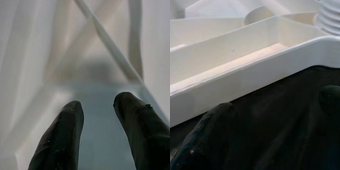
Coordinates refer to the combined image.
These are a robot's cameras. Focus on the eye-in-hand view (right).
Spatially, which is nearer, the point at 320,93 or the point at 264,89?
the point at 320,93

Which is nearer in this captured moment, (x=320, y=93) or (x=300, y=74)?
(x=320, y=93)

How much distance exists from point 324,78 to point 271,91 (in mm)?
69

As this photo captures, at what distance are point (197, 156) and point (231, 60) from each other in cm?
15.4

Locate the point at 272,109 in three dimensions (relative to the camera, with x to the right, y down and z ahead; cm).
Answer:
(1.8, 2.5, 14.6)

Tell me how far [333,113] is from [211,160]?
6.9cm

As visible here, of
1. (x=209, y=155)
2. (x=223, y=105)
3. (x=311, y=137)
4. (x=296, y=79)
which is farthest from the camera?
(x=296, y=79)

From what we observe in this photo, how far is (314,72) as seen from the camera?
0.578 feet

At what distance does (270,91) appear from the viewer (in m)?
0.160

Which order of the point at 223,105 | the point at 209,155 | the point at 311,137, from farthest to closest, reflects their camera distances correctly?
the point at 311,137, the point at 223,105, the point at 209,155

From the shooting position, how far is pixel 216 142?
70 mm

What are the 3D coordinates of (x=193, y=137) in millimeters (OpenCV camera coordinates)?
(-26, 23, 64)

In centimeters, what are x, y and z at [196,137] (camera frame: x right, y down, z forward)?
(-2.5, 2.3, 6.4)

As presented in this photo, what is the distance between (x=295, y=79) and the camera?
170 millimetres

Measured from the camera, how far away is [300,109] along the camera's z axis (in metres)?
0.144

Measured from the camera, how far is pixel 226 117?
8.2 centimetres

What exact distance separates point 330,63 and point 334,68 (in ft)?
0.042

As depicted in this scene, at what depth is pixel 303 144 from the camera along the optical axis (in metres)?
0.120

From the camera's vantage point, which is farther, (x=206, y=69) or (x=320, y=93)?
(x=206, y=69)

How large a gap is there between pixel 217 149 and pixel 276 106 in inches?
3.47

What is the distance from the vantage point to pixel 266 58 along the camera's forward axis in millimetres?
129

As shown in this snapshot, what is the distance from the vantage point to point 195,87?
116 mm
